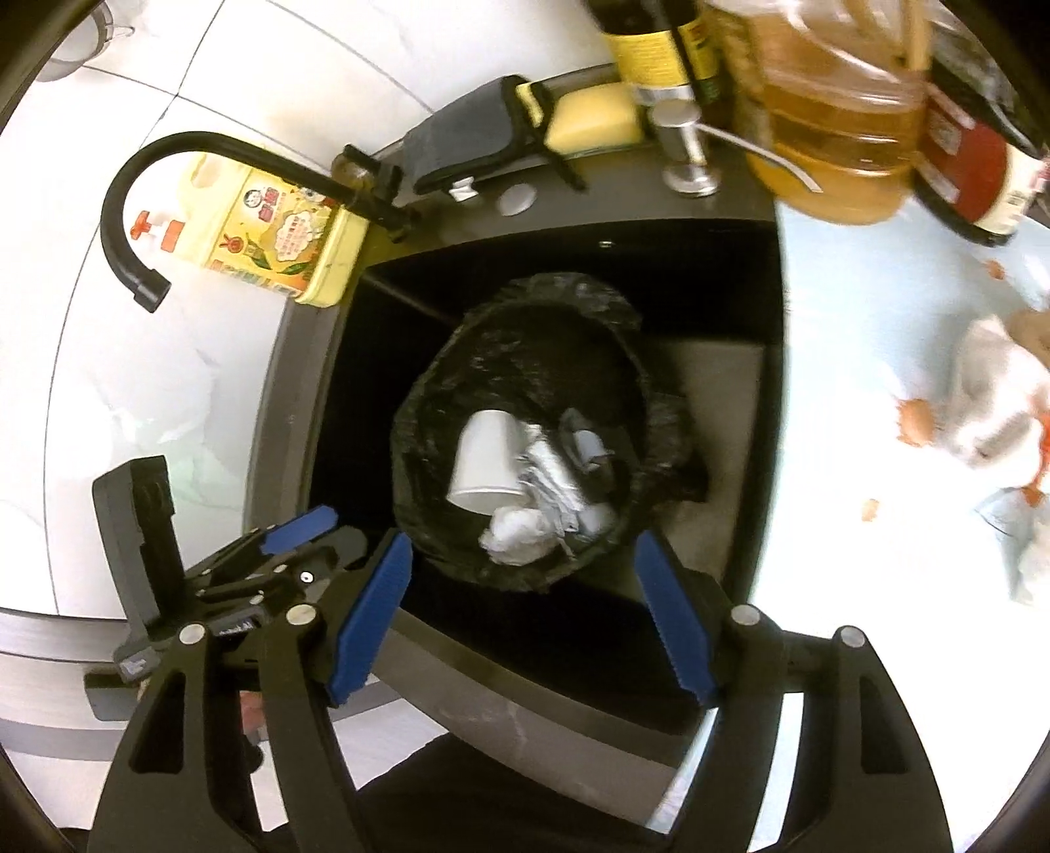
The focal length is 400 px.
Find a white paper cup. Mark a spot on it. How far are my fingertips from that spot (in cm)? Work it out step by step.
Where the fingertips would meet: pixel (523, 546), depth ≈ 12.9 cm
White paper cup: pixel (486, 460), depth ≈ 37.3 cm
Ahead = object depth − fingertip depth = 37.3 − 12.9 = 24.4 cm
Right of the fingertips ≈ -3.2 cm
Down from the fingertips ≈ -1.3 cm
Distance = √(ahead² + right² + down²) = √(24.4² + (-3.2)² + (-1.3)²) = 24.6 cm
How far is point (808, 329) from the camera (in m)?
0.161
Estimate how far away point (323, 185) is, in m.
0.269
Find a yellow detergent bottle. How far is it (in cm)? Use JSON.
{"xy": [276, 230], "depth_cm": 30.9}
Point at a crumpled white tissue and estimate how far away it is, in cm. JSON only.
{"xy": [516, 539], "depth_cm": 33.6}
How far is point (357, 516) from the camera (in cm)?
43.6
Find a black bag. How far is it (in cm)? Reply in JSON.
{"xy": [545, 309], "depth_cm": 32.8}
